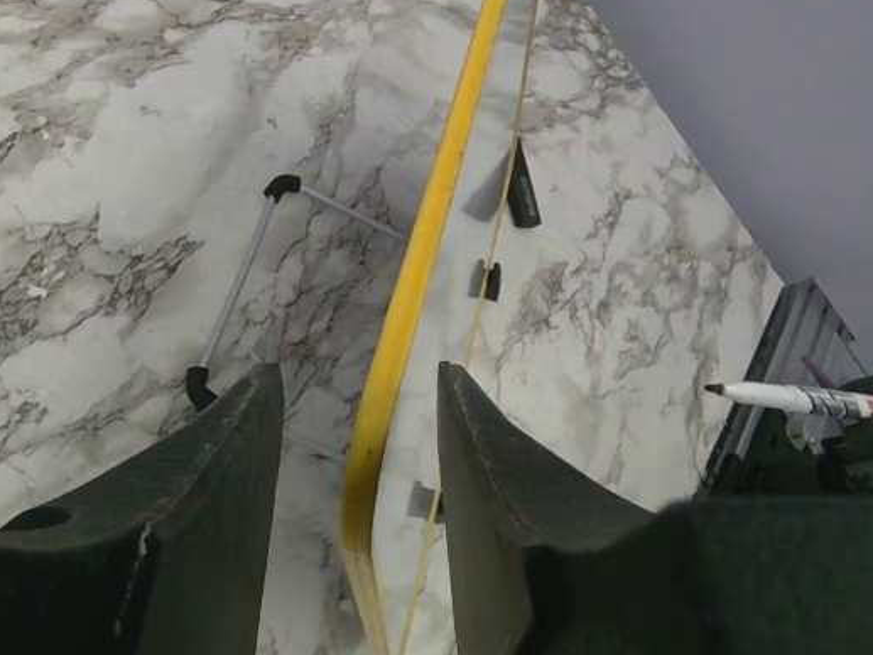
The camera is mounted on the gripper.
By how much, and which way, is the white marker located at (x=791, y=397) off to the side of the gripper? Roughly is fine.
Right 15 cm

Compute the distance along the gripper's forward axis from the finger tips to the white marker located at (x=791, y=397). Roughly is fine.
About 6 cm

